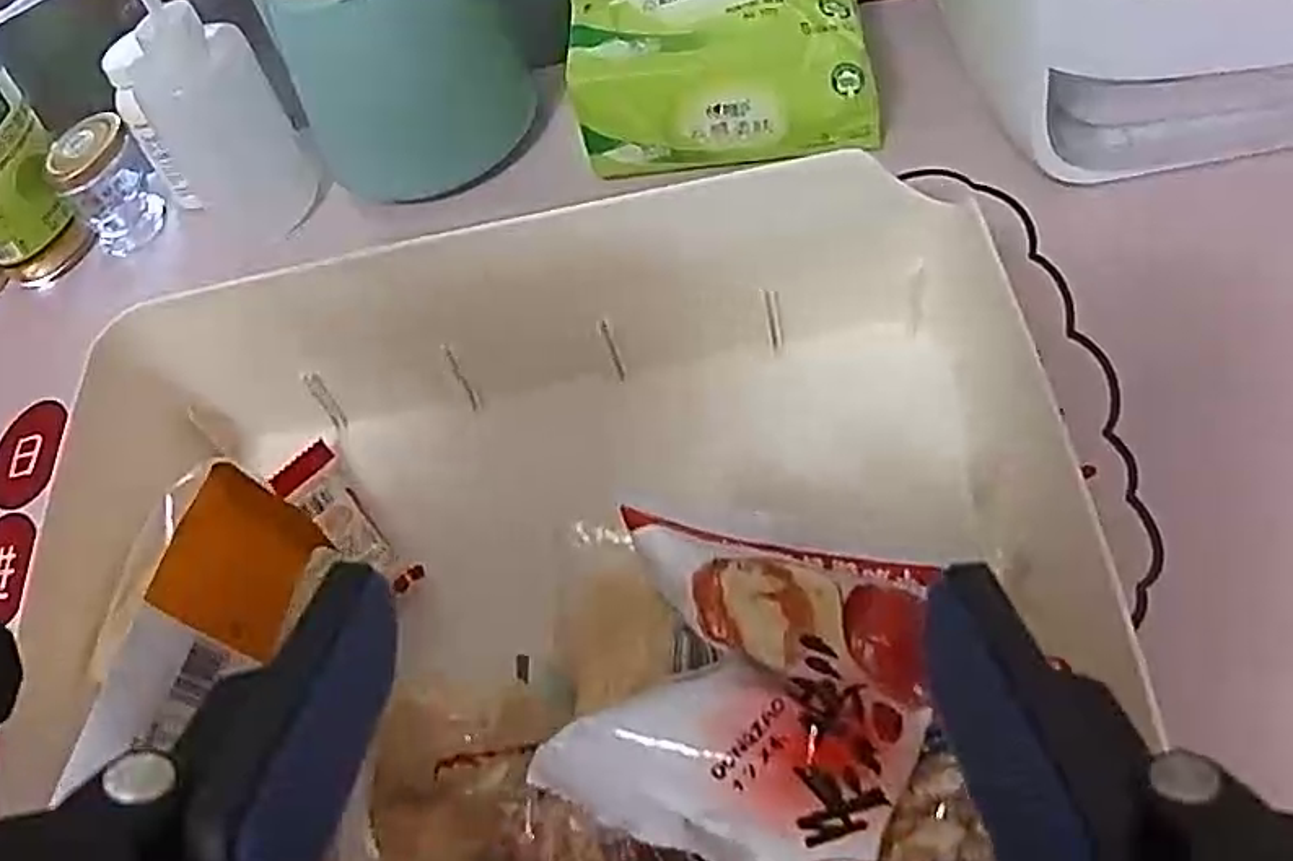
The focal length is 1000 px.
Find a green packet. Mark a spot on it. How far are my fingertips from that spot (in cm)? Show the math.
Where the fingertips would meet: pixel (666, 592), depth ≈ 12.9 cm
Green packet: pixel (714, 61), depth ≈ 39.9 cm
Ahead = object depth − fingertip depth = 39.9 − 12.9 = 27.0 cm
Right of the fingertips ≈ 2.2 cm
Down from the fingertips ≈ -14.2 cm
Total distance = √(ahead² + right² + down²) = √(27.0² + 2.2² + (-14.2)²) = 30.6 cm
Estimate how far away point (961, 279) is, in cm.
30.9
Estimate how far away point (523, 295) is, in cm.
34.0
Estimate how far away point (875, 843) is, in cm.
19.8
